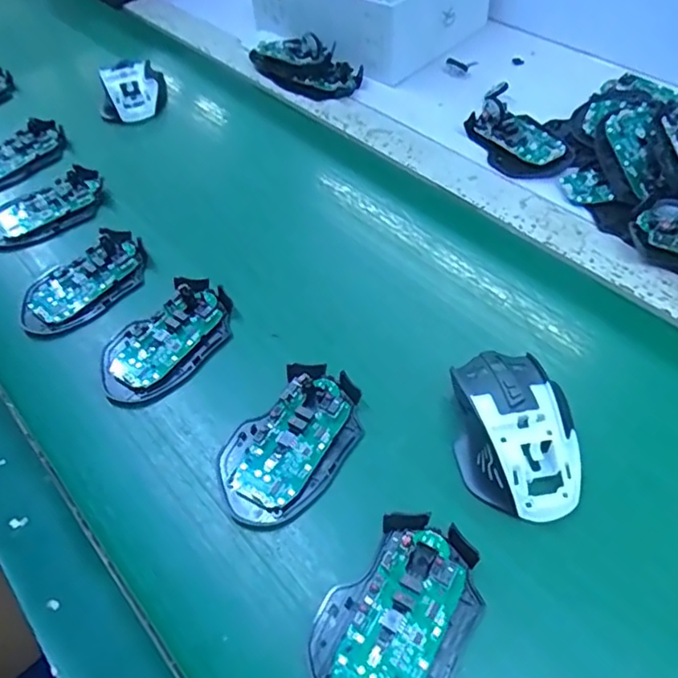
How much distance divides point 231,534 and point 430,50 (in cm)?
58.4

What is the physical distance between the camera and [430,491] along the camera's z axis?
0.367m

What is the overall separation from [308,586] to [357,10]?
0.602m

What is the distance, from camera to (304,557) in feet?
1.145

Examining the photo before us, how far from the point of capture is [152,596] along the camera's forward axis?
0.349 meters

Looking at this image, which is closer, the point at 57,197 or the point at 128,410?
the point at 128,410

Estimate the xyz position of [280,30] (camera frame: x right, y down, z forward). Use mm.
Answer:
(-76, -405, 771)

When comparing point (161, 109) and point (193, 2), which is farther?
point (193, 2)

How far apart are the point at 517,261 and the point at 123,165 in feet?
1.523

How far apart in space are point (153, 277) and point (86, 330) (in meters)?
0.071

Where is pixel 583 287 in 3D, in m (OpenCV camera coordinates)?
(0.195, -0.041, 0.469)

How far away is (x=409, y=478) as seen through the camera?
0.373m

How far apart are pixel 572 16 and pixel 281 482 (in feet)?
3.241

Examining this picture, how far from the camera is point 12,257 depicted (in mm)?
531

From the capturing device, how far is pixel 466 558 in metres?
0.335

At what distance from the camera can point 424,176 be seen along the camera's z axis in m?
0.559

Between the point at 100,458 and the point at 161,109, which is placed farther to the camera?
the point at 161,109

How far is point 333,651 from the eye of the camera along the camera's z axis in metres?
0.312

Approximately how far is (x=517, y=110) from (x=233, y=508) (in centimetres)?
48.8

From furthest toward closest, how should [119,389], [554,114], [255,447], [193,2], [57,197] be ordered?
1. [193,2]
2. [554,114]
3. [57,197]
4. [119,389]
5. [255,447]

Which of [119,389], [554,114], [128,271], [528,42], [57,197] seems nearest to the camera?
[119,389]

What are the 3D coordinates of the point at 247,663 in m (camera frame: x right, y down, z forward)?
(-0.049, 0.175, 0.317)

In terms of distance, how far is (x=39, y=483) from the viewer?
387mm
